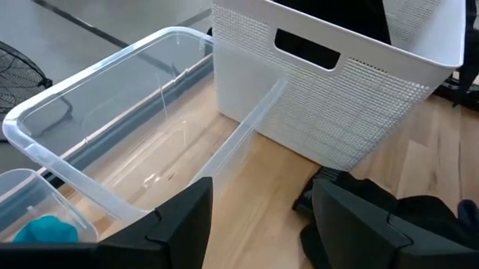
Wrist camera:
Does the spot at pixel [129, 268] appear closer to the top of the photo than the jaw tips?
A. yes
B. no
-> B
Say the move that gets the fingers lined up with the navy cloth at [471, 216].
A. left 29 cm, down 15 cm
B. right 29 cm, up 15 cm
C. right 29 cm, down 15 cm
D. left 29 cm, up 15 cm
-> C
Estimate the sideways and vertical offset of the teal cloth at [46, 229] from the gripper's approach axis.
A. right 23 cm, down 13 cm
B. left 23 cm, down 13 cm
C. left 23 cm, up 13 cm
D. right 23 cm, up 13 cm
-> B
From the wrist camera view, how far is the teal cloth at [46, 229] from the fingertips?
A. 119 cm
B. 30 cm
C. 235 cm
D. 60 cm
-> B
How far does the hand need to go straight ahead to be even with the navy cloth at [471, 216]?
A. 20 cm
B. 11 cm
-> A
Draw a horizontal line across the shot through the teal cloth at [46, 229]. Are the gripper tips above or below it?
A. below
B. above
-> B
